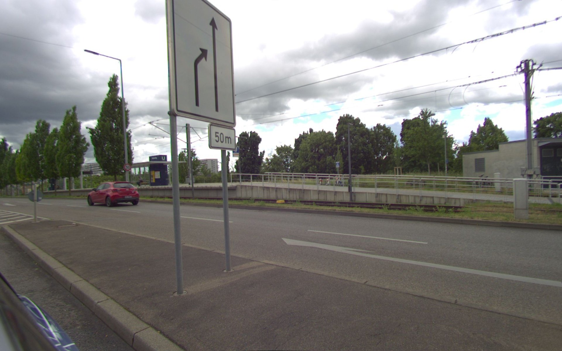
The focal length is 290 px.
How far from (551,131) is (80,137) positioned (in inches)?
2368

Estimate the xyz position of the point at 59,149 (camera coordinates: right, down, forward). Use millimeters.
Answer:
(-23943, -2687, 32229)

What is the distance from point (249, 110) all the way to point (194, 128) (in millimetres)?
29039

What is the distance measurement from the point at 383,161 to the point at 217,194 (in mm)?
30495

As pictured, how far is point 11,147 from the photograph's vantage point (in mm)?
57638

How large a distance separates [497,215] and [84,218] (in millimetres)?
15444

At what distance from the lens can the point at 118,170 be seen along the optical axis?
25.3 metres

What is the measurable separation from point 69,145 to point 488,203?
37508 mm

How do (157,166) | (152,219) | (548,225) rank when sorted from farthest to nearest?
(157,166), (152,219), (548,225)

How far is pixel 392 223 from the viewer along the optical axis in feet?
29.1

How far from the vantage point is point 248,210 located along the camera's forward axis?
13777 millimetres

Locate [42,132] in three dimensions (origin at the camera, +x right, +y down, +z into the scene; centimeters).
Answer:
(-3141, -549, 3909)

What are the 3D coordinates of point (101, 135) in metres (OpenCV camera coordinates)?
(-14.90, -3.21, 24.78)

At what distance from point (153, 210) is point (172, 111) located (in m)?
13.0

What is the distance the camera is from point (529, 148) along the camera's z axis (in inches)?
910

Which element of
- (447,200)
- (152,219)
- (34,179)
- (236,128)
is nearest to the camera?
(236,128)

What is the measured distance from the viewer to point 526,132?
19.0 meters

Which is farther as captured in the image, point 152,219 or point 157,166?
point 157,166

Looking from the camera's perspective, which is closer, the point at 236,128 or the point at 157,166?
the point at 236,128

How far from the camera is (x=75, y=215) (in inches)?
530

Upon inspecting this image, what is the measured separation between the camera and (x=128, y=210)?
49.5 ft

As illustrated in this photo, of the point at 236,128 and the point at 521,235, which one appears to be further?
the point at 521,235

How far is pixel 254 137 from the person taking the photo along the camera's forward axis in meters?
57.6
